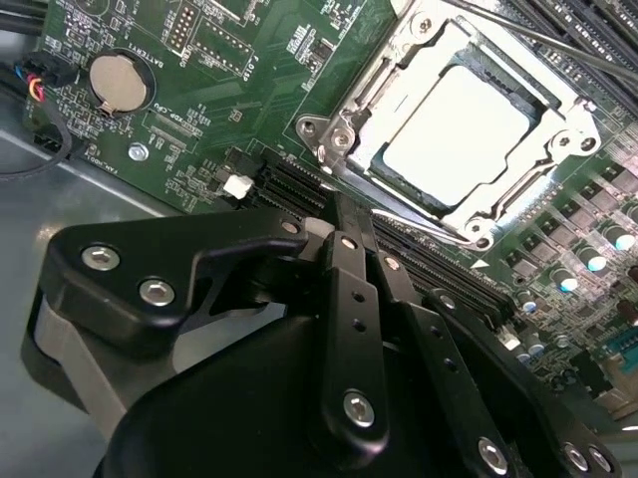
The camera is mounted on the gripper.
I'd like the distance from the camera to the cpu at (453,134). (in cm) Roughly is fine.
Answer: 15
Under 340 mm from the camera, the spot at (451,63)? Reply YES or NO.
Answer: YES
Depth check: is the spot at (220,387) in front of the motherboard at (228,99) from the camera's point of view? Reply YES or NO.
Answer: YES
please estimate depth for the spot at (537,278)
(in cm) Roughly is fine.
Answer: 19
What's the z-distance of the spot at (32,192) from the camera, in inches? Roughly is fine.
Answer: 6
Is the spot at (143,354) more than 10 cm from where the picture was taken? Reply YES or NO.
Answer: NO
